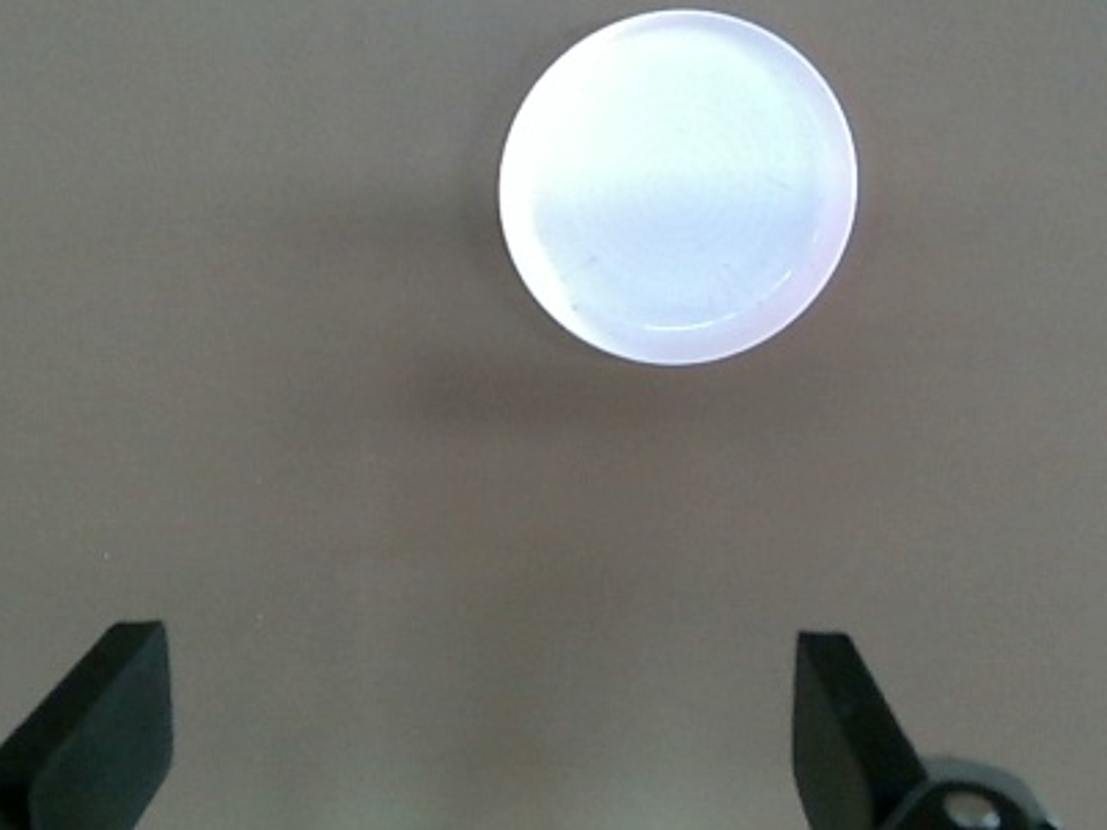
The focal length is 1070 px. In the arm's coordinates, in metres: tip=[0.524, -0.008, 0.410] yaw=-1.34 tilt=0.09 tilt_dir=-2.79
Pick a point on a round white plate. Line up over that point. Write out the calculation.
Round white plate: pixel (679, 174)
Spot straight below the gripper: (524, 222)
Error right in the image: about 0.082 m
Error up in the image: about 0.024 m
Image right, in the arm's axes = (cos(yaw), sin(yaw)) = (cos(-1.34), sin(-1.34)) = (0.229, -0.973)
Image up, in the arm's axes = (-sin(yaw), cos(yaw)) = (0.973, 0.229)
Move = error right * image right + error up * image up = 0.082 * (0.229, -0.973) + 0.024 * (0.973, 0.229) = (0.042, -0.074) m
Goal = tip + move = (0.524, -0.008) + (0.042, -0.074) = (0.566, -0.082) m
Distance to move = sqrt(0.042^2 + (-0.074)^2) = 0.085 m
Lined up before the move (within 0.02 m)? 0.085 >= 0.02, so no
